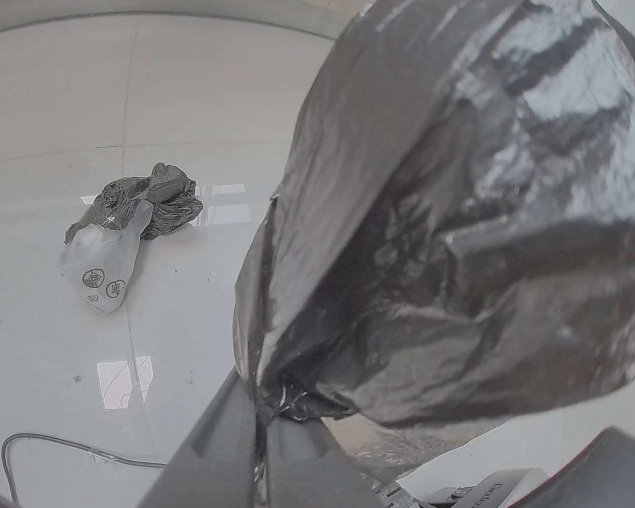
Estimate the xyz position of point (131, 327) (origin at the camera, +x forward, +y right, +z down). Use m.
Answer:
(0.245, -0.213, 0.093)

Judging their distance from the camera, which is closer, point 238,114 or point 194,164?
point 194,164

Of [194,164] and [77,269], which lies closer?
[77,269]

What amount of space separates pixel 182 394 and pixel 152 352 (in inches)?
2.47

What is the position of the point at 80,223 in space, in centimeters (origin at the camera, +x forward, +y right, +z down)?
(18.9, -24.2, -2.7)

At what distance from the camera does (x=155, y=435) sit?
22.5 cm

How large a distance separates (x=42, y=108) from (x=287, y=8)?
63.7 centimetres

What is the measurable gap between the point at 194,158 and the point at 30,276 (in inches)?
11.36

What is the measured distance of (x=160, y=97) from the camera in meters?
0.337

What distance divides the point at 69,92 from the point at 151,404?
0.518 meters

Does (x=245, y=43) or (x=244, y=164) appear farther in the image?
(x=245, y=43)

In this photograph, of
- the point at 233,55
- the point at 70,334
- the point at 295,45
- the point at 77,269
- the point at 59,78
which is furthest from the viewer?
the point at 295,45

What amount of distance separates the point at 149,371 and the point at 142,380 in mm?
14

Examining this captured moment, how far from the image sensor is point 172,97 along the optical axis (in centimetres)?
34.8

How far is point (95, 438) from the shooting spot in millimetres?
186

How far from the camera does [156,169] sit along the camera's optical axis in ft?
0.746

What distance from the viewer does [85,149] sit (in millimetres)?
254

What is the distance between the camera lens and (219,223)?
334 mm

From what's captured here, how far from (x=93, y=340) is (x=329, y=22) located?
3.028ft

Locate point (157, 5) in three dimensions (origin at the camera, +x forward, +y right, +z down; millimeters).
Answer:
(366, -355, -613)

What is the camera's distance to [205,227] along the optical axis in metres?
0.323

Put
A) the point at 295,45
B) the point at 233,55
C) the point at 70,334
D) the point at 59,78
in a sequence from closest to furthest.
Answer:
the point at 70,334
the point at 59,78
the point at 233,55
the point at 295,45

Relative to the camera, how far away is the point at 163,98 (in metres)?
0.338
